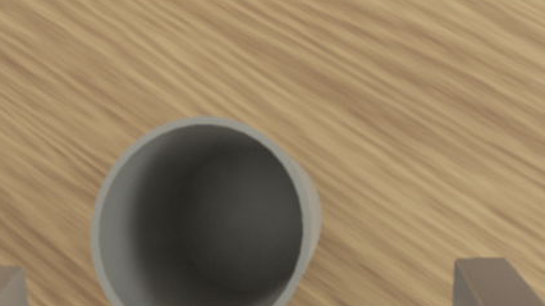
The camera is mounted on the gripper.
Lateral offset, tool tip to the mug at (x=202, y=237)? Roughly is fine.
4 centimeters to the left.

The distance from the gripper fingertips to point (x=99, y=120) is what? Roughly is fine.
24 centimeters.

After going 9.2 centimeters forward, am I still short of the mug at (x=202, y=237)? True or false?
True.

